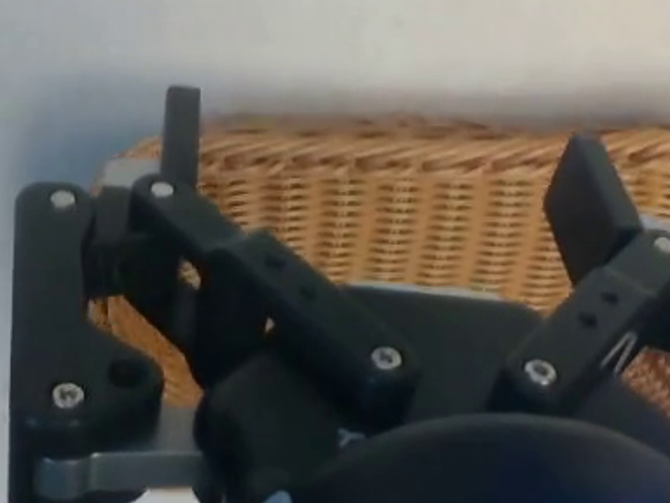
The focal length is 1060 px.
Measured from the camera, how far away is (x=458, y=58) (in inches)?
17.09

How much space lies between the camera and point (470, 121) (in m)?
0.454

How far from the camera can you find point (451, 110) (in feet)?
1.476

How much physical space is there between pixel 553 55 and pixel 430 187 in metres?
0.073

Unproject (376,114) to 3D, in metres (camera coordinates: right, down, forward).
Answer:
(0.017, -0.057, 0.446)

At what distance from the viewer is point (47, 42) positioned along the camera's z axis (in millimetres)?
406

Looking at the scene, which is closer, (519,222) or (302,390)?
(302,390)

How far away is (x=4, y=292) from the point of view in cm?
48.2

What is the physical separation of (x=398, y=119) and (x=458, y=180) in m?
0.040

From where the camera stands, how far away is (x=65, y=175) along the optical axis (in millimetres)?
445

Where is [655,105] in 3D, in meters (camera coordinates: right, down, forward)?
(0.133, -0.061, 0.462)

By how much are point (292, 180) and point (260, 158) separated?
0.229 feet

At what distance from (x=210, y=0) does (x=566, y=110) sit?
0.158 meters

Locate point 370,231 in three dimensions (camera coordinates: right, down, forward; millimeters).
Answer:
(16, -9, 472)

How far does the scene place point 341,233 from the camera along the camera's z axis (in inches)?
18.47

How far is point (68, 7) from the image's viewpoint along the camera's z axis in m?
0.398

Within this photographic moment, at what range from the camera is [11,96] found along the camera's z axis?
41.8 cm

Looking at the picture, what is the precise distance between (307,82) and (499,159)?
86mm
